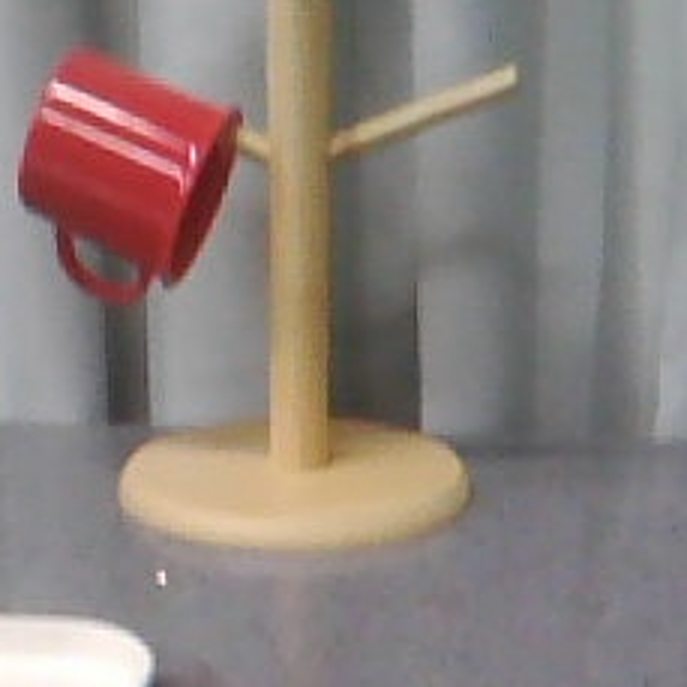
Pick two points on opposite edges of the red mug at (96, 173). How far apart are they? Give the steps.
Real size: about 8.1 cm
Edge pixels: (27, 145), (210, 221)
Size in the image = sqrt((210 - 27)^2 + (221 - 145)^2) = 198 px
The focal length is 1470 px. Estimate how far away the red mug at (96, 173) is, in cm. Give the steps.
Depth = focal length * real size / size in the image = 1470 * 8.1 / 198 = 60.1 cm
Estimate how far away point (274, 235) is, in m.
0.60
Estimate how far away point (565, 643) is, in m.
0.49
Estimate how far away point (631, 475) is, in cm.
66.6
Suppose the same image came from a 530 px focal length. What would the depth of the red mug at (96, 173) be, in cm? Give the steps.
Depth = focal length * real size / size in the image = 530 * 8.1 / 198 = 21.7 cm
